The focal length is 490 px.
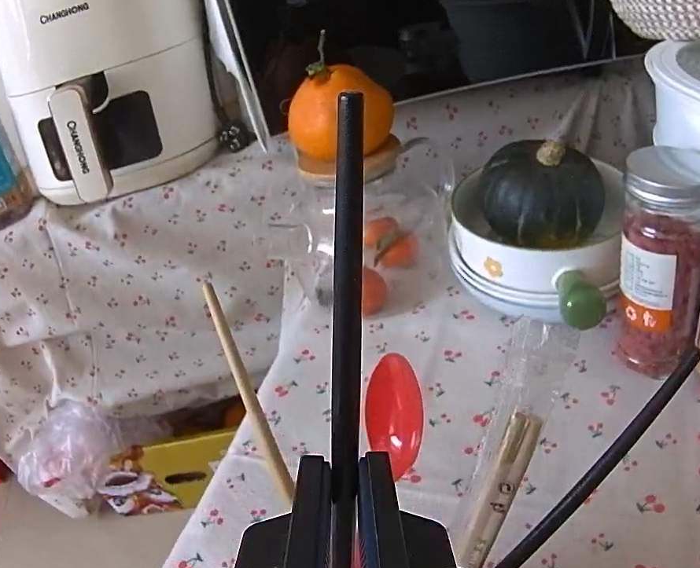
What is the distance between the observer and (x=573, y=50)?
1.806 feet

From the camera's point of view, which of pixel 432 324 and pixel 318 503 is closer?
pixel 318 503

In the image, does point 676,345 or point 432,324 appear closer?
point 676,345

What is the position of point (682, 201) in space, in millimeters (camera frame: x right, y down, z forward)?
(191, -50, 292)

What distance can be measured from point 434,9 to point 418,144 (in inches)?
5.74

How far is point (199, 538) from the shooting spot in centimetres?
34.1

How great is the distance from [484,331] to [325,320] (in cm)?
13.6

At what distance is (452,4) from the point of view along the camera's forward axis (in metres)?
0.51

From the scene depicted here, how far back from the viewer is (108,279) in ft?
2.00

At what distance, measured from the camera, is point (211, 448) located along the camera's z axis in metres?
0.68

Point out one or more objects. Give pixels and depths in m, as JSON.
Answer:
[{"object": "black chopstick", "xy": [346, 288], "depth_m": 0.124}]

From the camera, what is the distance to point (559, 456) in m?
0.34

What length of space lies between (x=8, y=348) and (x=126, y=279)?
185 millimetres

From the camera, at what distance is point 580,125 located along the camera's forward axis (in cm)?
62.7

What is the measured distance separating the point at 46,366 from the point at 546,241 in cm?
58.1

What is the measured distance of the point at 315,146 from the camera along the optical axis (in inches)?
16.92

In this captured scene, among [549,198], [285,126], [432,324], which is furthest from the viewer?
[285,126]

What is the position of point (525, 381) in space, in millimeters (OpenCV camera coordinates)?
(124, 68, 392)
